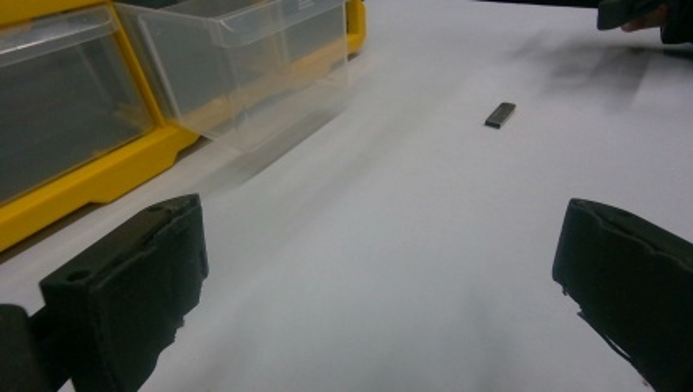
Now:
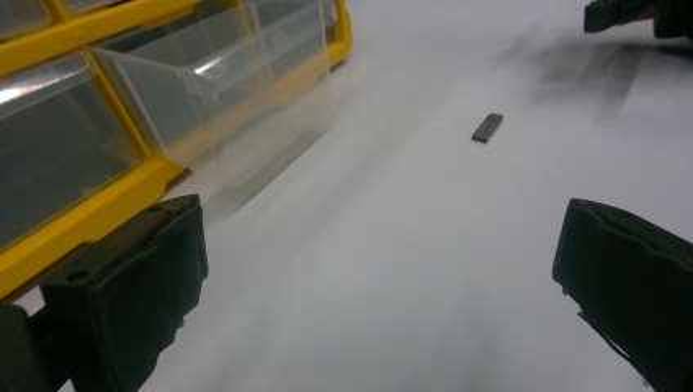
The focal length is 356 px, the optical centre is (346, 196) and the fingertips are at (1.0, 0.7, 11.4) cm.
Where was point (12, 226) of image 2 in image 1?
[18, 179]
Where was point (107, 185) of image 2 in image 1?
[117, 148]
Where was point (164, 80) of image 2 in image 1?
[188, 40]
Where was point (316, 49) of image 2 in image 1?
[332, 34]
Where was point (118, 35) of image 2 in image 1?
out of view
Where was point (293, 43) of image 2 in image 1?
[313, 12]
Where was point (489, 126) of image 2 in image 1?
[502, 113]
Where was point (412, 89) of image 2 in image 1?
[425, 79]
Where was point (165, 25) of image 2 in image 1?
out of view
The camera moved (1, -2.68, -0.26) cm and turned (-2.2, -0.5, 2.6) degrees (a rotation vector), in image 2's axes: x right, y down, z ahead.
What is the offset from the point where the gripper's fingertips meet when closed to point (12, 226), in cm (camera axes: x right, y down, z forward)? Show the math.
Match in image 1: (18, 179)
Lens distortion: small
Without the rotation = (18, 179) rotated by (2.2, 0.5, -2.6) degrees = (22, 180)
Shift in y = 180 - 226 = -46 px
Pixels from centre = 180 - 196 = -16 px
Depth = (focal length * move down - pixels from centre * move ahead) / shift = (356 * (-2.68) - (-16) * (-0.26)) / (-46) = (-954.08 - 4.16) / (-46) = -958.24 / (-46) = 20.8 cm
Right of the camera ~ -19.7 cm
Down from the camera ~ 1.8 cm
From the fingertips = (right, down, depth) - fingertips = (-19.7, 1.8, 20.8) - (1.0, 0.7, 11.4) = (-20.7, 1.1, 9.4) cm
Between the fingers? no
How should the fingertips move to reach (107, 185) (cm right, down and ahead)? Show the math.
Match in image 1: (117, 148)
Lens distortion: small
Without the rotation = (117, 148) rotated by (2.2, 0.5, -2.6) degrees = (118, 145)
Shift in y = 145 - 185 = -40 px
Pixels from centre = 145 - 196 = -51 px
Depth = (focal length * move down - pixels from centre * move ahead) / shift = (356 * (-2.68) - (-51) * (-0.26)) / (-40) = (-954.08 - 13.26) / (-40) = -967.34 / (-40) = 24.2 cm
Right of the camera ~ -16.5 cm
Down from the camera ~ -0.8 cm
From the fingertips = (right, down, depth) - fingertips = (-16.5, -0.8, 24.2) - (1.0, 0.7, 11.4) = (-17.5, -1.5, 12.8) cm
Between the fingers? no
